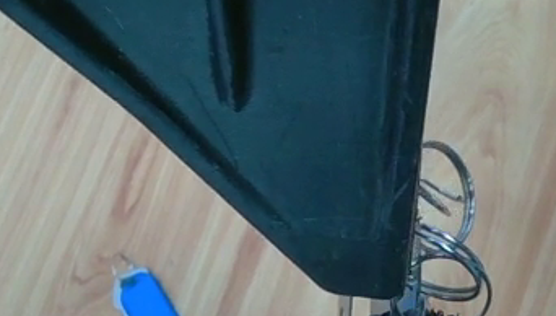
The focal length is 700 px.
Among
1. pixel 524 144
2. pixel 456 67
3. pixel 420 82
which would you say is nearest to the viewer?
pixel 420 82

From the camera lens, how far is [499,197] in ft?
0.984

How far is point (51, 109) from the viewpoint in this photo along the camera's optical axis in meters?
0.487

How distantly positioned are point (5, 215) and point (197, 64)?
0.413 m

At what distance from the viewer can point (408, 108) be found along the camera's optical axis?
84 millimetres

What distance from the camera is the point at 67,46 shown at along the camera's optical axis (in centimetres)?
8.8

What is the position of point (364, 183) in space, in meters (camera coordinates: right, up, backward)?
(0.011, -0.003, -0.091)

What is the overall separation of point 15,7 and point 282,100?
3.0 centimetres

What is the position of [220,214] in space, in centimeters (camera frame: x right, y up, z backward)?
(-2.8, -3.0, -38.0)

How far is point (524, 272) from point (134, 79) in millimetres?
230

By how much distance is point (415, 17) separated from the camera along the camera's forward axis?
0.076 m

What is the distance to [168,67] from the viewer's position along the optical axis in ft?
0.294

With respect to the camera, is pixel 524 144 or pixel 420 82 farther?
pixel 524 144

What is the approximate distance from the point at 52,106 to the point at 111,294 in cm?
14.6

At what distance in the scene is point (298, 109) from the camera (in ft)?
0.285

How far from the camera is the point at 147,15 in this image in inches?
3.42

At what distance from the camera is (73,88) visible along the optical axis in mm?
483

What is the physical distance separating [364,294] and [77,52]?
1.89 inches

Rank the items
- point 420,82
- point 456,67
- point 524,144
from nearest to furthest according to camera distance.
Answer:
point 420,82, point 524,144, point 456,67

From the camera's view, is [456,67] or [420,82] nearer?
[420,82]

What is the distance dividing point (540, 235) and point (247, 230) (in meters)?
0.150

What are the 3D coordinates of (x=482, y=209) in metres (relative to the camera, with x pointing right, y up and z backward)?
(0.090, -0.022, -0.303)
